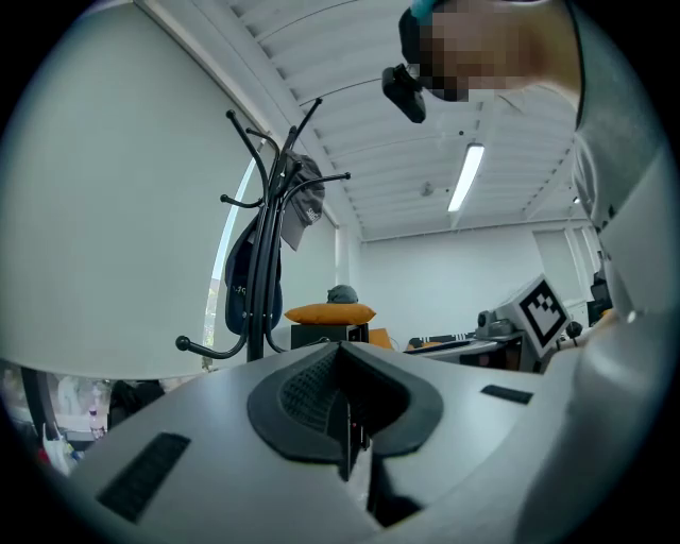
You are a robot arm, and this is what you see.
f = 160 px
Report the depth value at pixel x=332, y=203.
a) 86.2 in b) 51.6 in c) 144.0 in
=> a
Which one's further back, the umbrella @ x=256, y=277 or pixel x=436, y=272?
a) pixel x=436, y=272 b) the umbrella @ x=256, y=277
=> a
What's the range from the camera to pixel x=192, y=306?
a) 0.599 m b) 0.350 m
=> a
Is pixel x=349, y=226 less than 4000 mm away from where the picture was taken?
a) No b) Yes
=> b
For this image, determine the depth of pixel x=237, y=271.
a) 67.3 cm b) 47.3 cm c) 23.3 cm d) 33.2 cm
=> d
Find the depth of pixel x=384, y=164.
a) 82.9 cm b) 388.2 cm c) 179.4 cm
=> c
